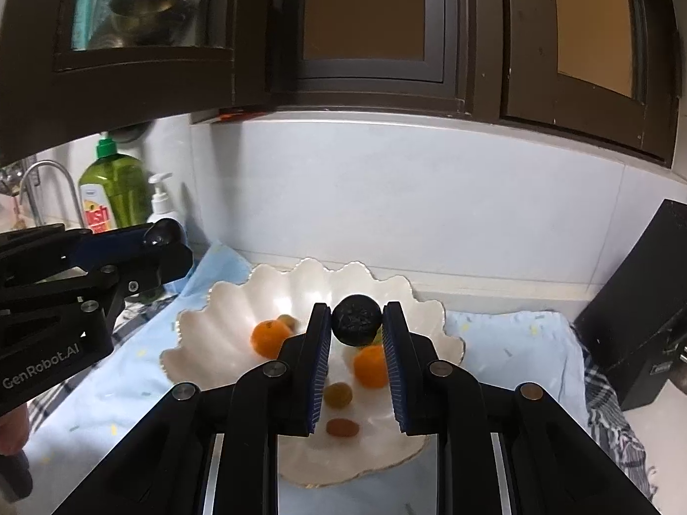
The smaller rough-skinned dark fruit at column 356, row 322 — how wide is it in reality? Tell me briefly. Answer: Around 2.0 cm across.
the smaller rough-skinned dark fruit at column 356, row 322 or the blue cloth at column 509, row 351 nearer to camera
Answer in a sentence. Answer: The smaller rough-skinned dark fruit is in front.
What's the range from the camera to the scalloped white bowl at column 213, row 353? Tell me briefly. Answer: Close to 28.7 cm.
